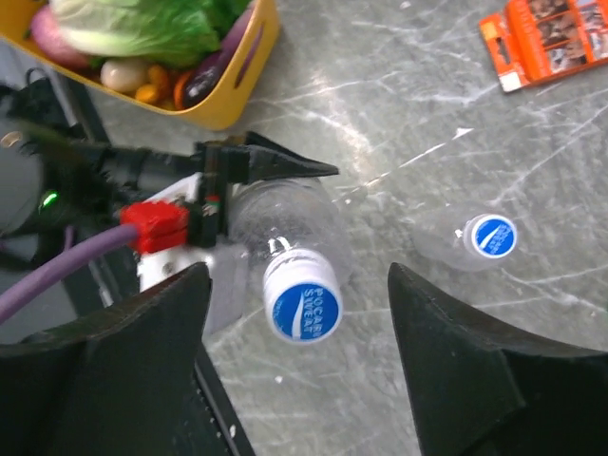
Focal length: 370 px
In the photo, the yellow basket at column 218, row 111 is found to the left of the gripper.
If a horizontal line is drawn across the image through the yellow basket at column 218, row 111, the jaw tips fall below it.
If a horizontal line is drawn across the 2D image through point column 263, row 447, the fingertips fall above it.
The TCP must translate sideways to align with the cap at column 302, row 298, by 0.1 inches right.
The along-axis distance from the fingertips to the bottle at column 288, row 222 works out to 1.5 inches.
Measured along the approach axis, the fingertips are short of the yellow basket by 11.4 inches.
